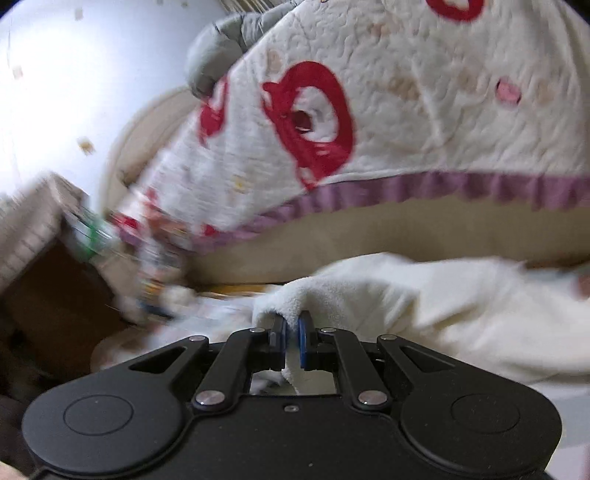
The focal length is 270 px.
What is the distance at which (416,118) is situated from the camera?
334 millimetres

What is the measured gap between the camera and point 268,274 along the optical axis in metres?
0.78

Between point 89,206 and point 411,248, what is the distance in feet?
4.91

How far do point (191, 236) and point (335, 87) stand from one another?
689 millimetres

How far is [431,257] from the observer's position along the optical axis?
459 millimetres

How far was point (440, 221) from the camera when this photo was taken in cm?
41.1

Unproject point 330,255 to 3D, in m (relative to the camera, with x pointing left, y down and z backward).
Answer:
(-0.084, -0.001, -0.604)

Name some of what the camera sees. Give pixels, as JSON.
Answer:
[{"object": "cardboard box", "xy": [55, 294]}]

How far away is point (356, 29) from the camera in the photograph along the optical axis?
0.999 ft

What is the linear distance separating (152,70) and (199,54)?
1.38 metres

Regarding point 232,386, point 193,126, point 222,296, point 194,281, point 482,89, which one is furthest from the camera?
point 194,281

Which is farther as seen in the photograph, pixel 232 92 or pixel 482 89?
pixel 232 92

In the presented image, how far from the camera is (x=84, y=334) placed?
0.74 m

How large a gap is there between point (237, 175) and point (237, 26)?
433mm

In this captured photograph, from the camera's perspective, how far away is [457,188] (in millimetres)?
353

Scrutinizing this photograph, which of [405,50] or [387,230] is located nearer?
[405,50]

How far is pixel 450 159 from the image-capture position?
0.34m

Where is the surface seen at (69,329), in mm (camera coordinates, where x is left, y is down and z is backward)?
(789, 261, -698)
